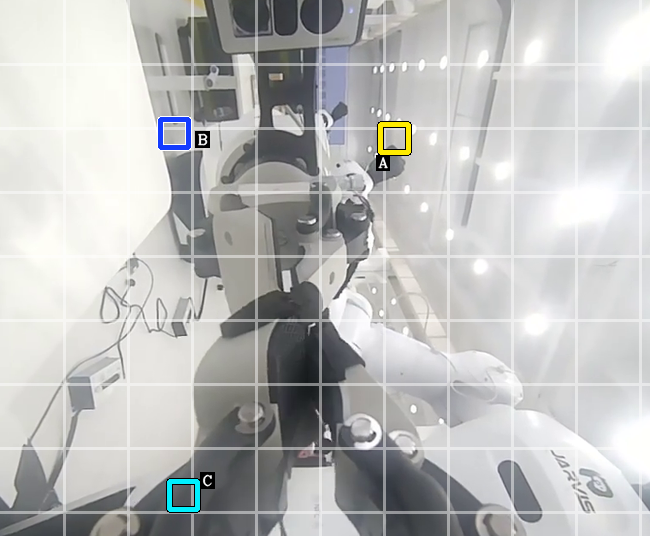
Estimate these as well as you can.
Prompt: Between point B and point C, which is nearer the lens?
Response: point C

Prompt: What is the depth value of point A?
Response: Somewhere near 7.090 m.

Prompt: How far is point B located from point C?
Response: It comes to 3.098 m.

